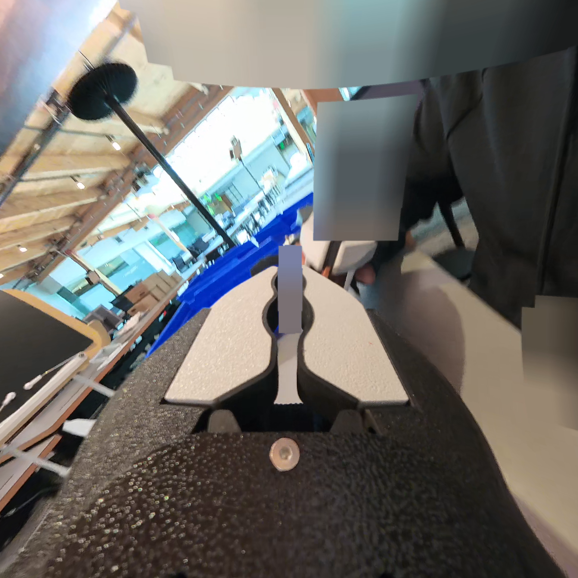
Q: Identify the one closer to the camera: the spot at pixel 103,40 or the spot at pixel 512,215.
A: spot at pixel 512,215
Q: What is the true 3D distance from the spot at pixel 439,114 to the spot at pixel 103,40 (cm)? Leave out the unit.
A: 434.8
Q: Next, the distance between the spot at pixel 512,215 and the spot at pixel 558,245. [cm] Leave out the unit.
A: 5.5
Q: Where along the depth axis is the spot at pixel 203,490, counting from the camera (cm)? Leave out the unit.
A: 4.4
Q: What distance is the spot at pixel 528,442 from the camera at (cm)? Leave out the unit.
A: 14.5
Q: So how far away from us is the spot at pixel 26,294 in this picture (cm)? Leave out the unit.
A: 54.3
